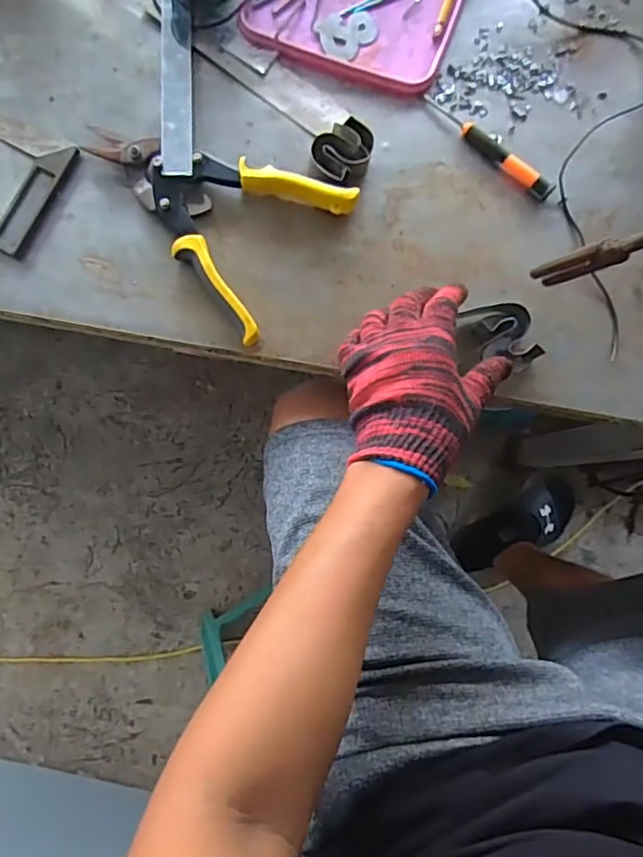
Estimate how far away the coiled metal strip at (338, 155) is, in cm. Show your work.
Edges: (349, 115), (349, 187)
Actual size across the line of sight ≈ 6.1 cm
Apparent size = 187 - 115 = 72 px
Focal length ≈ 590 px
Depth = focal length * actual size / apparent size = 590 * 6.1 / 72 = 50.0 cm
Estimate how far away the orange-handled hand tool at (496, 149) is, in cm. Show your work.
Edges: (424, 96), (550, 195)
Actual size across the line of sight ≈ 14.0 cm
Apparent size = sqrt((550 - 424)^2 + (195 - 96)^2) = 160 px
Depth = focal length * actual size / apparent size = 590 * 14.0 / 160 = 51.6 cm
